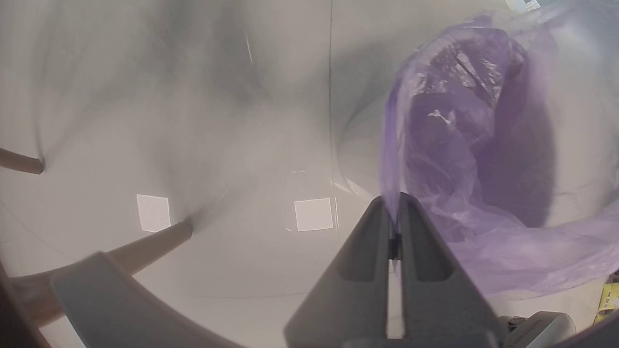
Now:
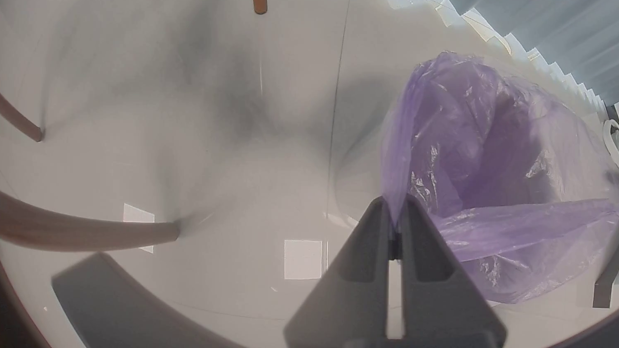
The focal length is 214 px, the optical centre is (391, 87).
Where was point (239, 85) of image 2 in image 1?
[226, 66]
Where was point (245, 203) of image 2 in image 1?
[251, 188]
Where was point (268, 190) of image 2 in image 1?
[272, 171]
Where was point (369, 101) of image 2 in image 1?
[366, 65]
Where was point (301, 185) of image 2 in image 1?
[305, 161]
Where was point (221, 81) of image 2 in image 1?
[206, 65]
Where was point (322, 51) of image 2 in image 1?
[310, 17]
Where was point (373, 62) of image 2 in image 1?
[366, 23]
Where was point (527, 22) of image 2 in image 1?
out of view
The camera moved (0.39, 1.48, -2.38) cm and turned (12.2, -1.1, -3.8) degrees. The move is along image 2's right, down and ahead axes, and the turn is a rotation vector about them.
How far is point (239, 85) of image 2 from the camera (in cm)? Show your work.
Match in image 1: (226, 66)
Lens distortion: too large to triangulate
Depth ≈ 31.7 cm
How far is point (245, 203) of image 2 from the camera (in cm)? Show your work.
Match in image 1: (251, 188)
Lens distortion: too large to triangulate
Depth ≈ 25.2 cm
